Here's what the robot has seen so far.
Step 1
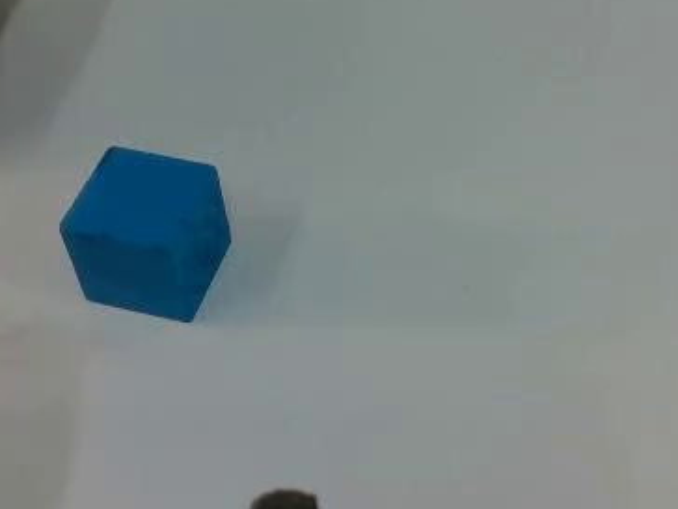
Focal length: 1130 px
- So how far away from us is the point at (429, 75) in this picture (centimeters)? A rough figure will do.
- Its depth is about 58 cm.
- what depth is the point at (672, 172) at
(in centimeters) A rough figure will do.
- Around 52 cm.
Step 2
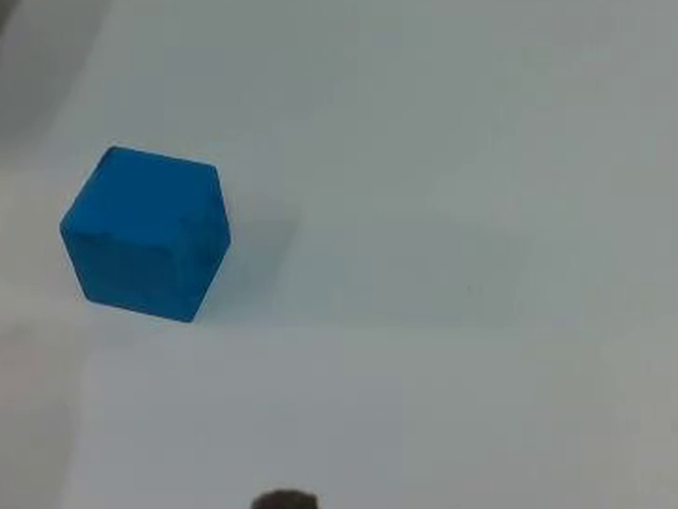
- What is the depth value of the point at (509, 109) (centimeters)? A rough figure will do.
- About 56 cm.
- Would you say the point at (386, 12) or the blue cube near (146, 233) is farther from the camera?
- The point at (386, 12) is the more distant one.
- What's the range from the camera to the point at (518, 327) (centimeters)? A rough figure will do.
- Somewhere near 47 cm.
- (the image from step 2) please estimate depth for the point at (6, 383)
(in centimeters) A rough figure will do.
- Around 47 cm.
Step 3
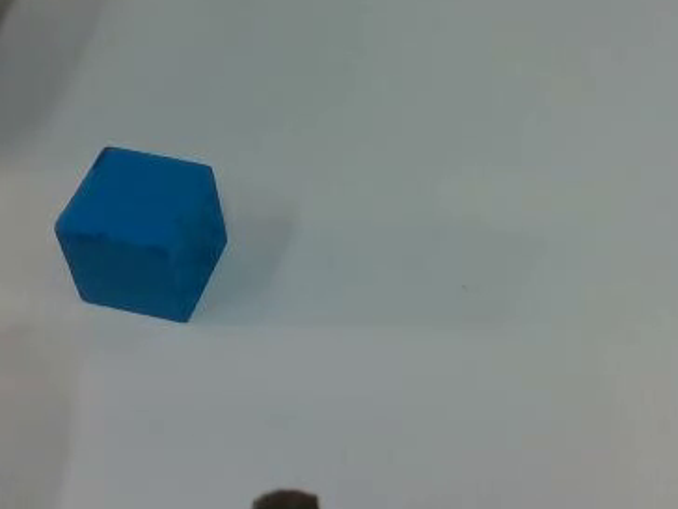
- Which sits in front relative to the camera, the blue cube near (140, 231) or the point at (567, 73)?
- Going with the blue cube near (140, 231).
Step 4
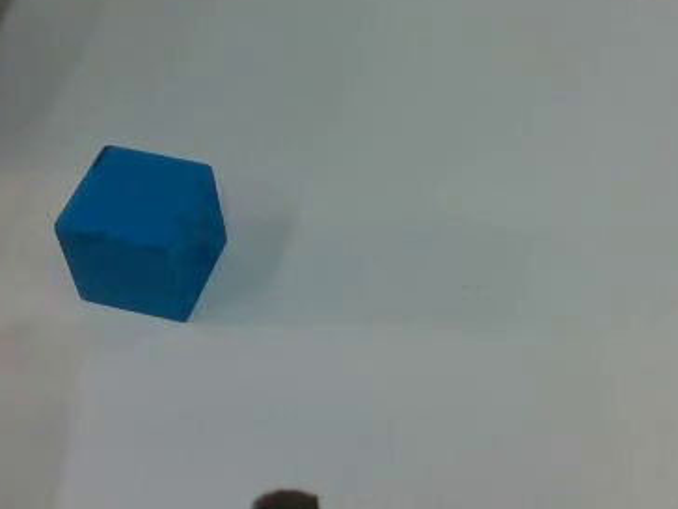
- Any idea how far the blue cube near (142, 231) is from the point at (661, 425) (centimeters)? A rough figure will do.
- Somewhere around 22 cm.
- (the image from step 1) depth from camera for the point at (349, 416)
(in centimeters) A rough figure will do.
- Approximately 45 cm.
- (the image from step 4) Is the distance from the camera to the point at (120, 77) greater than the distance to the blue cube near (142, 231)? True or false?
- true
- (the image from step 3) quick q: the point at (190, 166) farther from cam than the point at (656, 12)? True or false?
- false
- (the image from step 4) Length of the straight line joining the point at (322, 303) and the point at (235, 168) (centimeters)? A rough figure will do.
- Somewhere around 9 cm.
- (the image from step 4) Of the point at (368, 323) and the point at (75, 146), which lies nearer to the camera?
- The nearer one is the point at (368, 323).
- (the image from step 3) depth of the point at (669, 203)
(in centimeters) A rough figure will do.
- 51 cm from the camera.
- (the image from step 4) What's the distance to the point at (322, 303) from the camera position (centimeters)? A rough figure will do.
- Close to 48 cm.
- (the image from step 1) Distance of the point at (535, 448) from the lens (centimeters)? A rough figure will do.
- It's 43 cm away.
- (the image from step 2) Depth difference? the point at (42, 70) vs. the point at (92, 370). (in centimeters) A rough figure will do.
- Approximately 12 cm.
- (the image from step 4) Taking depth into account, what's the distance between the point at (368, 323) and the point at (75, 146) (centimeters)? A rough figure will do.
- I'd say 18 cm.
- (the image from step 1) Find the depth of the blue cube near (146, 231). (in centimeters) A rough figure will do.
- 45 cm, roughly.
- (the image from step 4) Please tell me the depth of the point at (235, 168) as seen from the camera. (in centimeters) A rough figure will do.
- Roughly 54 cm.
